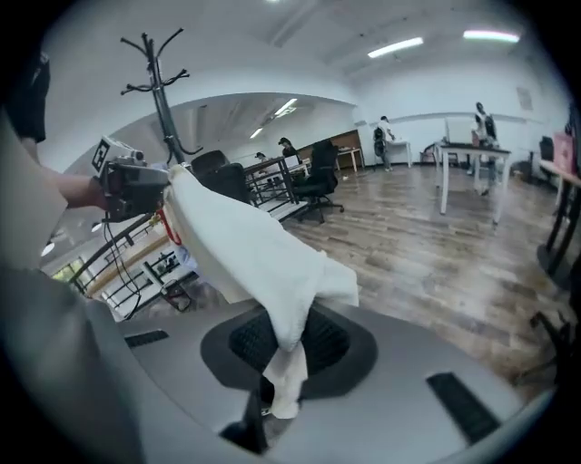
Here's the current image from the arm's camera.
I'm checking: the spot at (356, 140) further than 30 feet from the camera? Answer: No
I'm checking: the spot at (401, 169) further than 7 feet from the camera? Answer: Yes
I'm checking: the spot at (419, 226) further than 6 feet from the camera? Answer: No
